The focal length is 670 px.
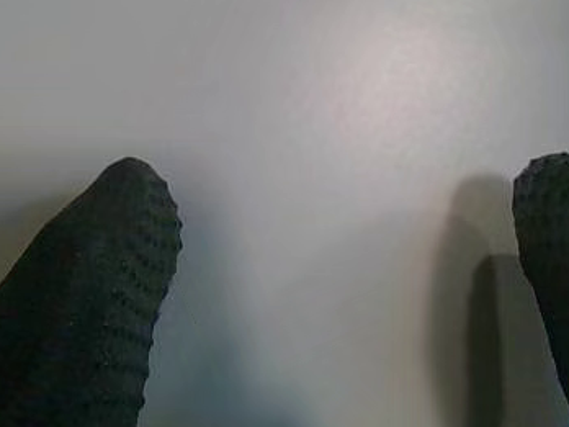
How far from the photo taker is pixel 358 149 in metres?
0.12

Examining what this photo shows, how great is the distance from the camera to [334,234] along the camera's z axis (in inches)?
4.30

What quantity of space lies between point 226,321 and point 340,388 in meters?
0.02

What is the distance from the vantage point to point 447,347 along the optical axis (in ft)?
0.34

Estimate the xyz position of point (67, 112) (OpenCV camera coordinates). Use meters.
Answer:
(-0.037, -0.017, 0.113)

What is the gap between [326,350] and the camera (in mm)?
101

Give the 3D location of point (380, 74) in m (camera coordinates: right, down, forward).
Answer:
(0.018, -0.026, 0.123)

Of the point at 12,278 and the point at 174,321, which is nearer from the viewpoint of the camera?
the point at 12,278

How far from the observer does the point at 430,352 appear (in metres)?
0.10

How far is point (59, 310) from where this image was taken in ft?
0.21

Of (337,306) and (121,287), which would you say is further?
(337,306)

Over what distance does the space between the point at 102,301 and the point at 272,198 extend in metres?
0.05

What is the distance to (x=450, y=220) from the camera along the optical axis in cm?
11.2

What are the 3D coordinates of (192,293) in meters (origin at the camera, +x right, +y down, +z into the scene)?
(-0.014, 0.012, 0.102)

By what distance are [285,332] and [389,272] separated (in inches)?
0.76

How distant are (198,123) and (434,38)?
5.0 cm

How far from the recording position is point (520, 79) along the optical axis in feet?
0.41

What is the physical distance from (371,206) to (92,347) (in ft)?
0.19

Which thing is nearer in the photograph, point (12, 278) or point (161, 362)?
point (12, 278)

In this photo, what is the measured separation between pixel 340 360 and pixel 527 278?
0.03m

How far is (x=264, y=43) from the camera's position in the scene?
0.12 m
